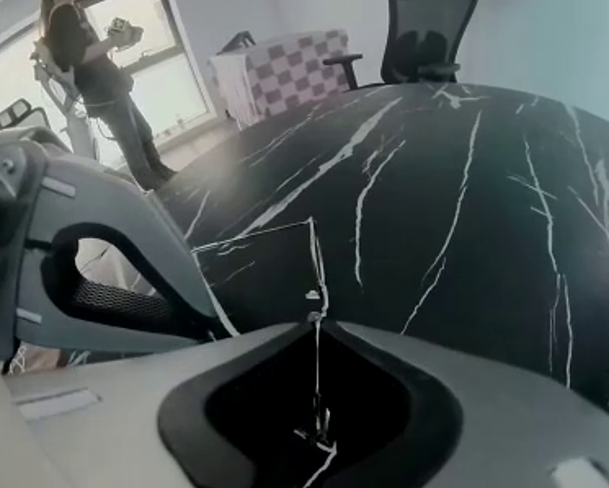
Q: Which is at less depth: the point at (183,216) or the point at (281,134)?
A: point at (183,216)
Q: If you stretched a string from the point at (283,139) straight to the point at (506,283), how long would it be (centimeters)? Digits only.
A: 32.9
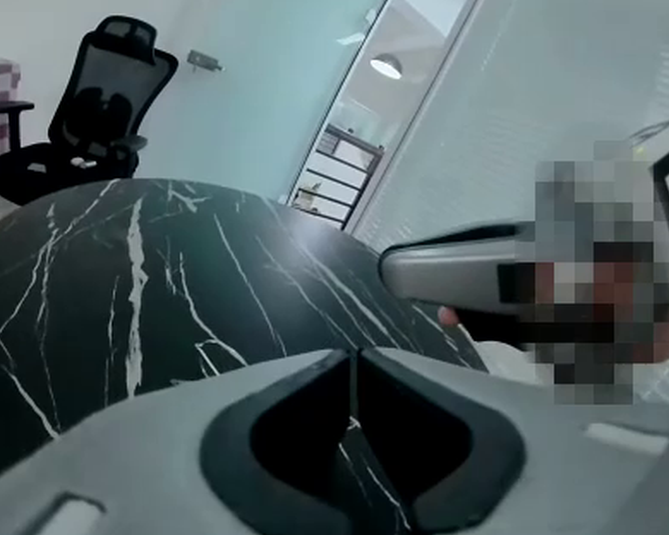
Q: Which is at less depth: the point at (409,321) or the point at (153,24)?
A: point at (409,321)
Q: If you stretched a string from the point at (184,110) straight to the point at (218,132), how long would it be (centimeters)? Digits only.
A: 25.0
